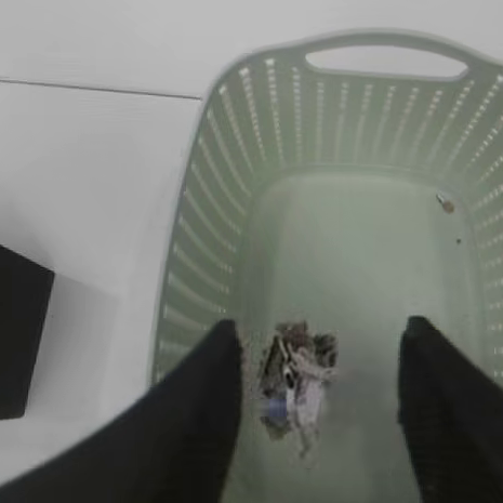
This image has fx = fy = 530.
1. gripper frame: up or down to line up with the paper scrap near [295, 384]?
It's down.
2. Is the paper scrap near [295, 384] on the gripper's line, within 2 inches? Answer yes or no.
no
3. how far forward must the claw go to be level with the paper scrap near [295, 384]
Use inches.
That'd be 4.2 inches.
